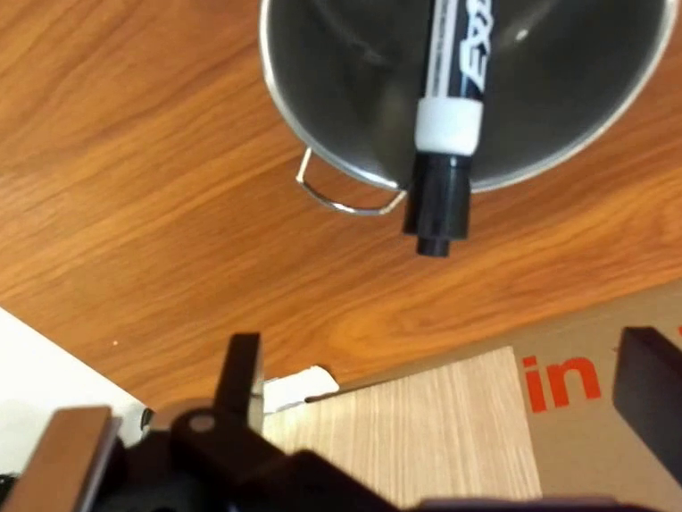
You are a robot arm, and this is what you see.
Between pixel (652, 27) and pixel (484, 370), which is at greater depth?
Pixel (484, 370).
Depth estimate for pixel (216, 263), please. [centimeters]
31.2 cm.
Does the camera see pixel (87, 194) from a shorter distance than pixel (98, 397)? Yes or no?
Yes.
